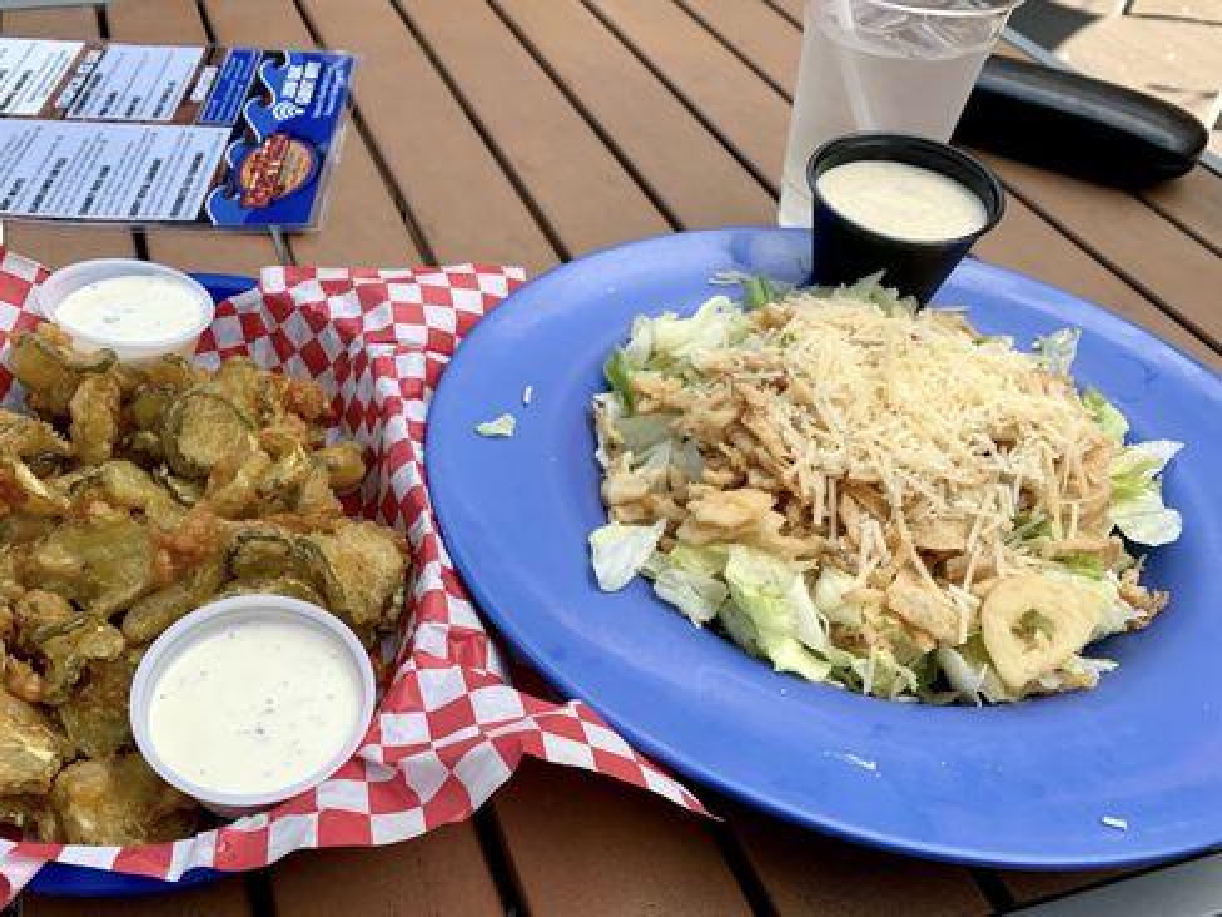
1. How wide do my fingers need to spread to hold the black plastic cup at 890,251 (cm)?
7.1 centimetres.
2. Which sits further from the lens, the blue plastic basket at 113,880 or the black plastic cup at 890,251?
The black plastic cup.
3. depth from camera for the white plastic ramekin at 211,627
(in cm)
48.8 centimetres.
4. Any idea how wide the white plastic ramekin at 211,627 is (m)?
0.063 metres.
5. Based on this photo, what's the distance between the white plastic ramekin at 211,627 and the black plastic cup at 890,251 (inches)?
10.8 inches.
